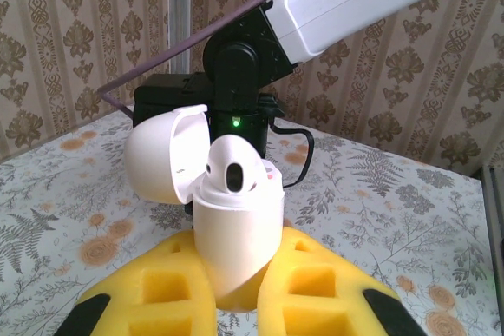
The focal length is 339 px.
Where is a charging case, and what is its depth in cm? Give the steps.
Position in the image: (236, 224)
Endpoints: (158, 115), (266, 264)
Span in pixels = √((266 − 158)² + (264 − 115)²) = 184 px
True span ≈ 4.1 cm
Distance from the camera = focal length × true span / span in pixels = 339 × 4.1 / 184 = 7.6 cm
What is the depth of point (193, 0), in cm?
84.3
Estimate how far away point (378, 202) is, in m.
0.529
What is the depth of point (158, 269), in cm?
7.0
